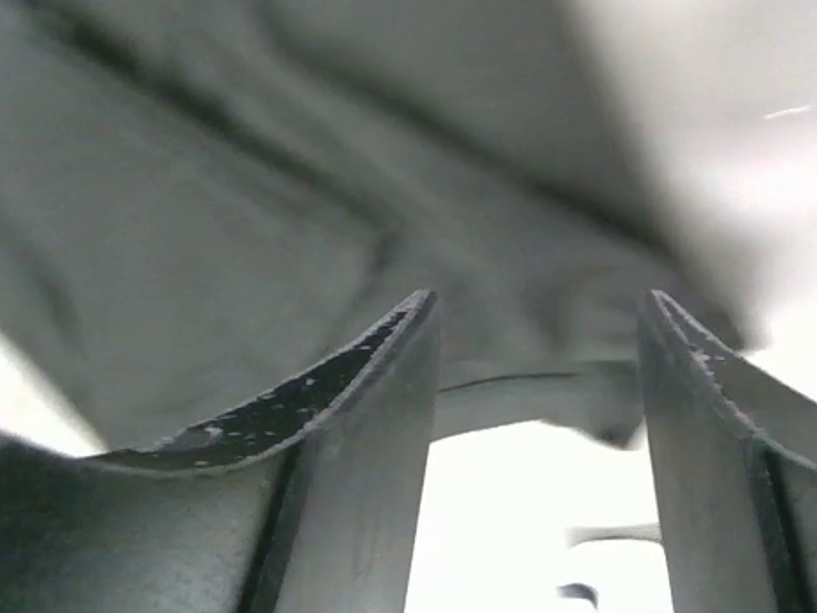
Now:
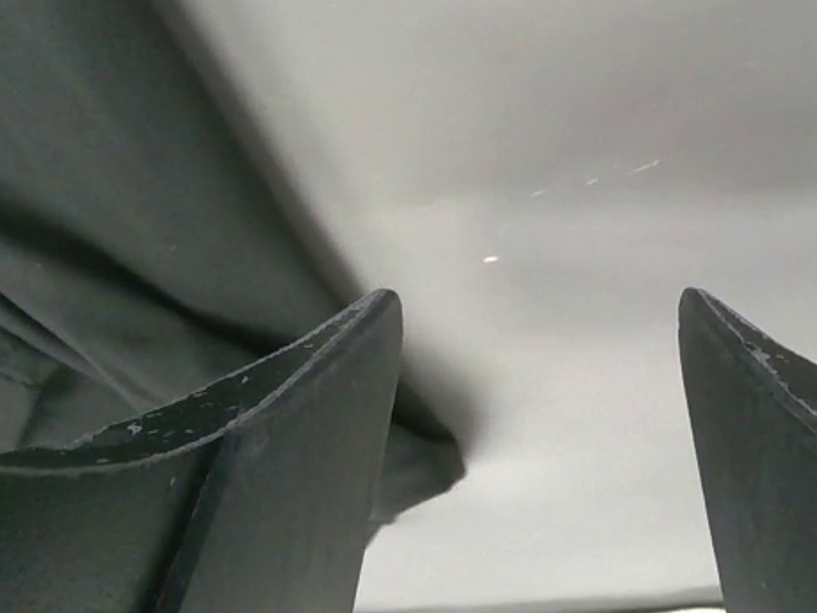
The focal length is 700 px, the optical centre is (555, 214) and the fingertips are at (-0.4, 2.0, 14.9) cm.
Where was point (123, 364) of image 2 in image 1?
[456, 221]
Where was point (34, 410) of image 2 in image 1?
[368, 277]
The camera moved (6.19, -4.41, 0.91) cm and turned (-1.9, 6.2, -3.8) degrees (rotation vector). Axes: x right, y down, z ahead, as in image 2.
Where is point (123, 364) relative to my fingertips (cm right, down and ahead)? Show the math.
Match in image 1: (456, 221)
Lens distortion: small
Without the rotation = (456, 221) rotated by (1.9, -6.2, 3.8) degrees = (378, 188)
Disparity in x = 378 - 123 = 255 px
Pixels from centre = 378 - 555 = -177 px
Depth = (focal length * move right - pixels from centre * move ahead) / disparity = (700 * 6.19 - (-177) * 0.91) / 255 = (4333 - (-161.07)) / 255 = 4494.07 / 255 = 17.6 cm
Right of the camera = (x - centre x) * depth / focal length = (123 - 555) * 17.6 / 700 = -10.9 cm
Down from the camera = (y - centre y) * depth / focal length = (364 - 214) * 17.6 / 700 = 3.8 cm
From the fingertips = (right, down, depth) - fingertips = (-10.9, 3.8, 17.6) - (-0.4, 2.0, 14.9) = (-10.5, 1.8, 2.7) cm
Between the fingers? no
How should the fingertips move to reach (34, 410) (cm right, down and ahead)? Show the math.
Match in image 1: (368, 277)
Lens distortion: small
Without the rotation = (368, 277) rotated by (1.9, -6.2, 3.8) degrees = (281, 240)
Disparity in x = 281 - 34 = 247 px
Pixels from centre = 281 - 555 = -274 px
Depth = (focal length * move right - pixels from centre * move ahead) / disparity = (700 * 6.19 - (-274) * 0.91) / 247 = (4333 - (-249.34)) / 247 = 4582.34 / 247 = 18.6 cm
Right of the camera ≈ -14.1 cm
Down from the camera ≈ 5.3 cm
From the fingertips = (right, down, depth) - fingertips = (-14.1, 5.3, 18.6) - (-0.4, 2.0, 14.9) = (-13.7, 3.3, 3.7) cm
Between the fingers? no
